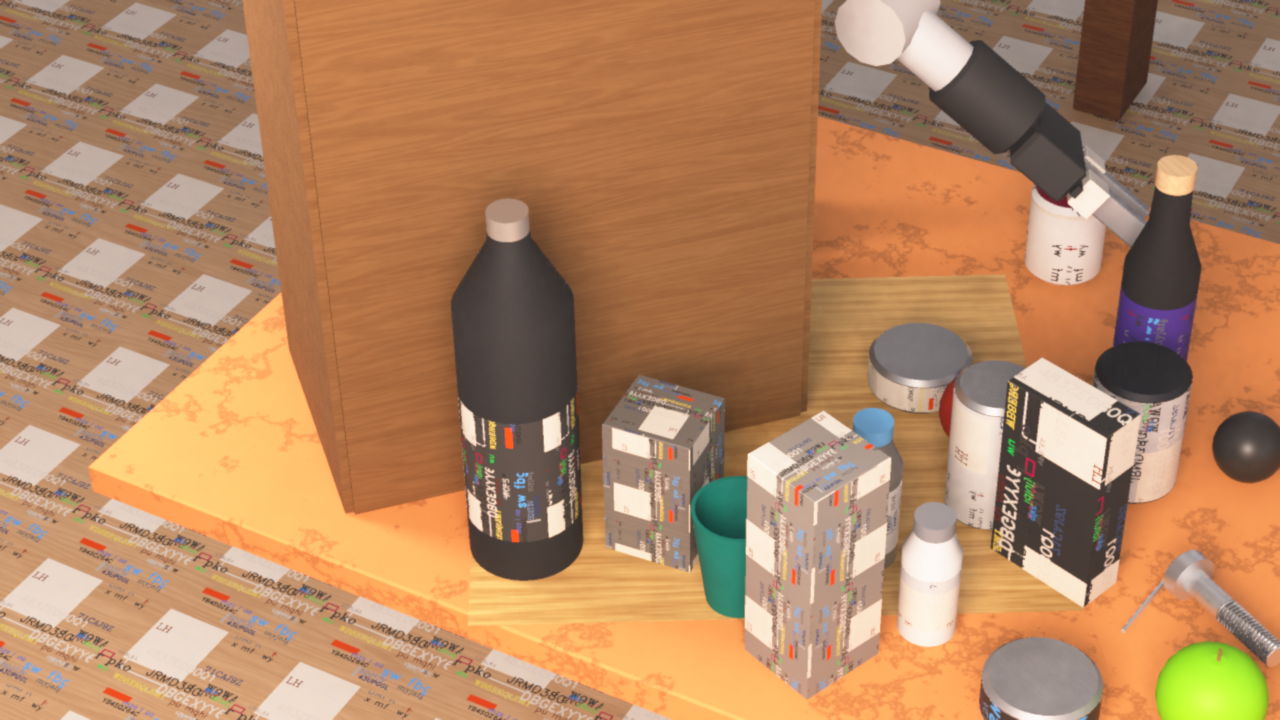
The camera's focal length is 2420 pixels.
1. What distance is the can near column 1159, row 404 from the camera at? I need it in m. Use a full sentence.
The distance from the camera to the can near column 1159, row 404 comes out to 1.83 m.
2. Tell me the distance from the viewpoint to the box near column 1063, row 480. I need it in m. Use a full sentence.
The box near column 1063, row 480 is at a depth of 1.76 m.
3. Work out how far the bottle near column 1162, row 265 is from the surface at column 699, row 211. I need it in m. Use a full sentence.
Going straight from the bottle near column 1162, row 265 to the surface at column 699, row 211 covers 0.37 m.
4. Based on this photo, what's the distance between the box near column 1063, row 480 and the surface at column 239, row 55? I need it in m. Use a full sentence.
The vector from the box near column 1063, row 480 to the surface at column 239, row 55 has a length of 2.19 m.
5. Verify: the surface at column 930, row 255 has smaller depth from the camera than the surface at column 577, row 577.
no
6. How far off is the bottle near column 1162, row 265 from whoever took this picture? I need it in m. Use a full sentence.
The image puts the bottle near column 1162, row 265 at a depth of 1.88 m.
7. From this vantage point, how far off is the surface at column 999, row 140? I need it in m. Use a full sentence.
Along the camera's viewing axis, the surface at column 999, row 140 is 1.92 m out.
